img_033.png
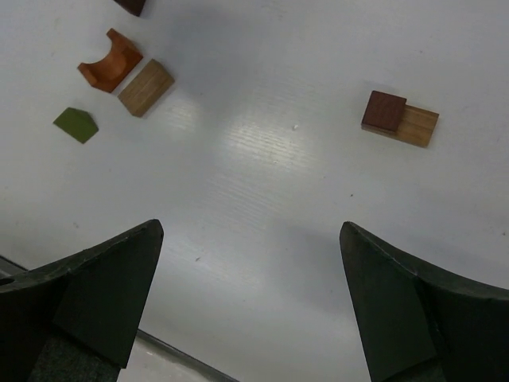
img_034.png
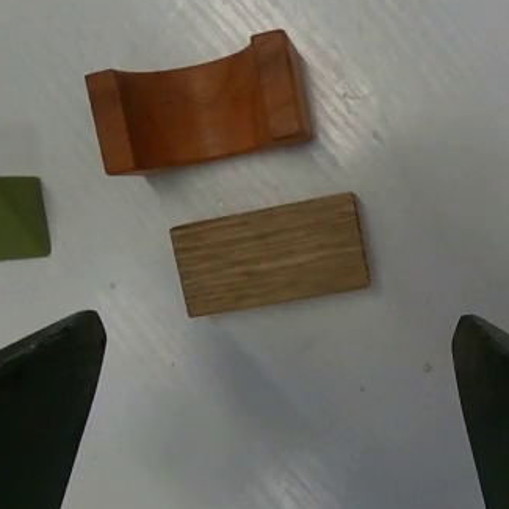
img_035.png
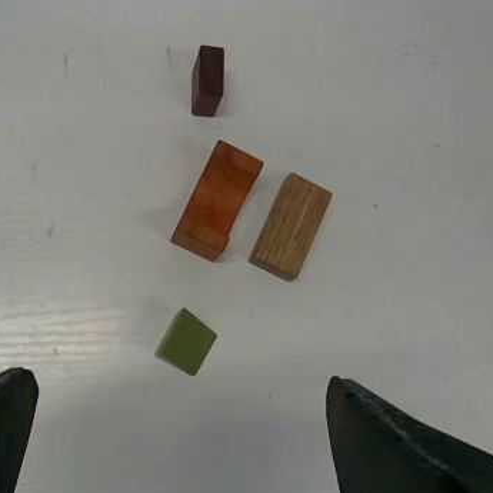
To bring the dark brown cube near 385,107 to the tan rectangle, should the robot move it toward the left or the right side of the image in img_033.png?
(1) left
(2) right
1
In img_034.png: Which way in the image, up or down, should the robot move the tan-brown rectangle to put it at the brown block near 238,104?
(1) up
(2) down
1
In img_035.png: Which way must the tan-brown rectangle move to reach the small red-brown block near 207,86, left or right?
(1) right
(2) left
2
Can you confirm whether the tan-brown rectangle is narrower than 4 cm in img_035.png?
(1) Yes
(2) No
1
